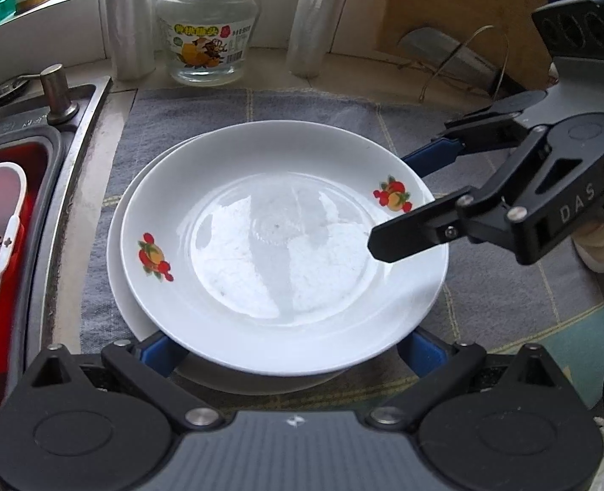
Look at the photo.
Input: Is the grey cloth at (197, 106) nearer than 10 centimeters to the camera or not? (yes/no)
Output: No.
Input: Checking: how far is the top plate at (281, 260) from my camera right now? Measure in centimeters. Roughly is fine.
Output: 18
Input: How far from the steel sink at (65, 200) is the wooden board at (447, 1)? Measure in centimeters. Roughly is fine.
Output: 49
